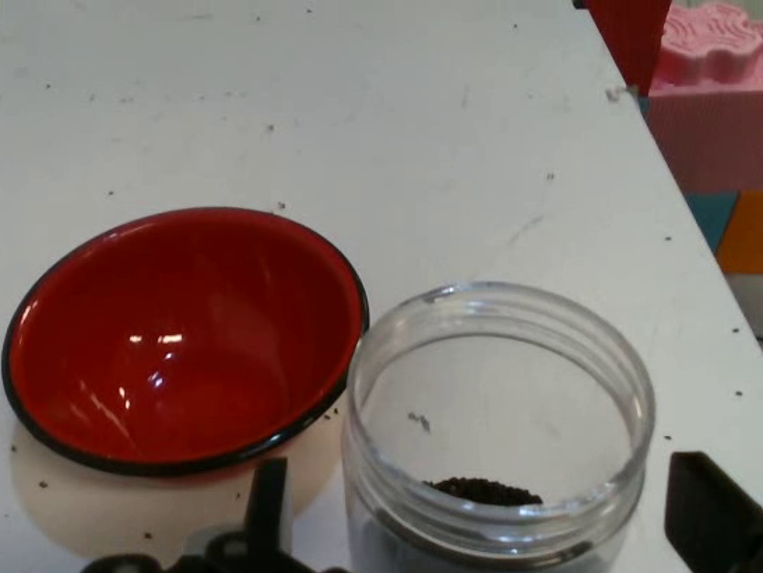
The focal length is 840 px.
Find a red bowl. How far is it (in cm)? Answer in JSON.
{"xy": [186, 341], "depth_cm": 42.0}
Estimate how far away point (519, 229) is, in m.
0.474
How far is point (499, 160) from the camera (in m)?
0.519
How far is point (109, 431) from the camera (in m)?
0.383
